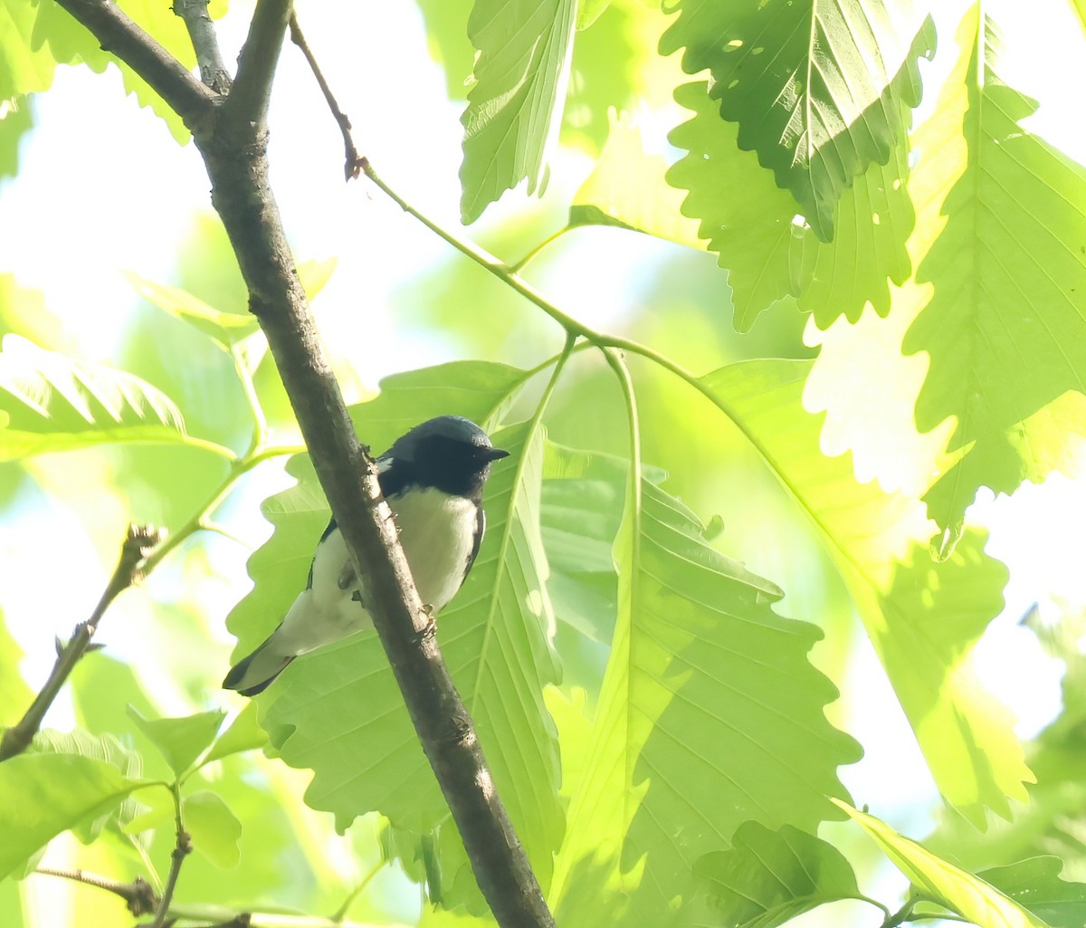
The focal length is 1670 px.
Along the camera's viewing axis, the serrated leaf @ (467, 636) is 48 centimetres out.
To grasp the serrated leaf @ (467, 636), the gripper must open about 9 centimetres.
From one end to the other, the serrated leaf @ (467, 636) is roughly 15 centimetres.
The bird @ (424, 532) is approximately 5 centimetres in width.
